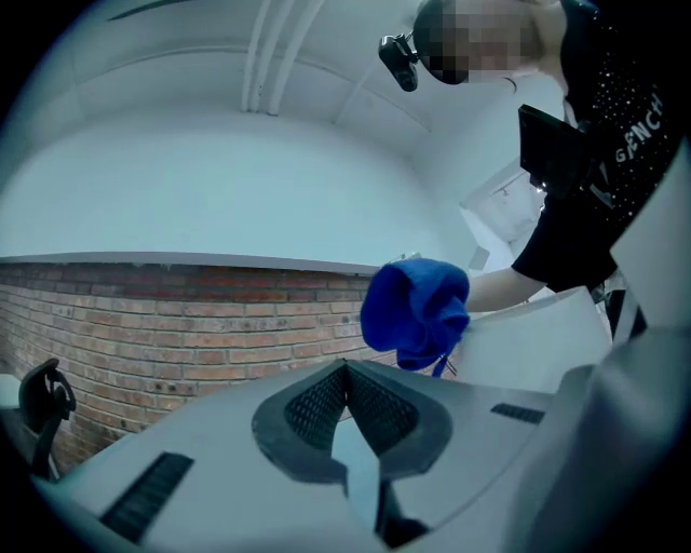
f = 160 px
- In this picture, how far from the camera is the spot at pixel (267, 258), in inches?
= 23.2
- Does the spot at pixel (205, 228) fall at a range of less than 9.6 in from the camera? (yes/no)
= no
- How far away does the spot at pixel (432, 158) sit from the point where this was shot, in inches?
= 63.5
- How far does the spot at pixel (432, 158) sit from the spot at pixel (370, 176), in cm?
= 118.7
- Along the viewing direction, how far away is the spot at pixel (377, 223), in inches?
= 37.9
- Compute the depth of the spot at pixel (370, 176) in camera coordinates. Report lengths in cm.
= 118.0
